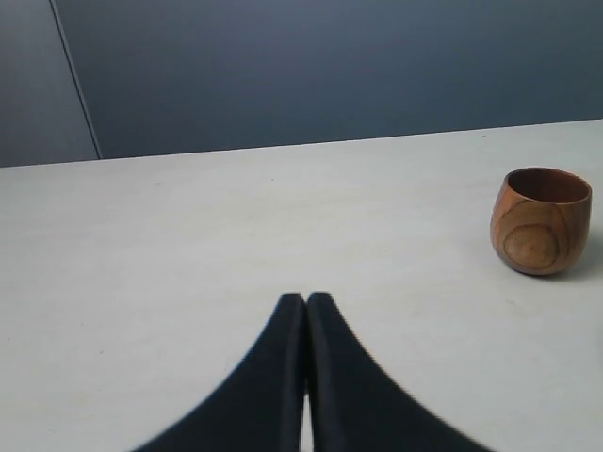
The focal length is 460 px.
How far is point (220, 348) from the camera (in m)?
0.353
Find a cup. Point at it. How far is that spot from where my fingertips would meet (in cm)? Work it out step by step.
Where the fingertips would meet: at (306, 328), depth ≈ 12.0 cm
Cup: at (539, 221), depth ≈ 36.9 cm
Forward = object depth - fingertip depth = 36.9 - 12.0 = 24.9 cm
Right of the fingertips ≈ 18.7 cm
Down from the fingertips ≈ -1.9 cm
Distance = sqrt(forward^2 + right^2 + down^2) = sqrt(24.9^2 + 18.7^2 + (-1.9)^2) = 31.2 cm
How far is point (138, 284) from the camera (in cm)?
42.4
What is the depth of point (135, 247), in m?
0.477
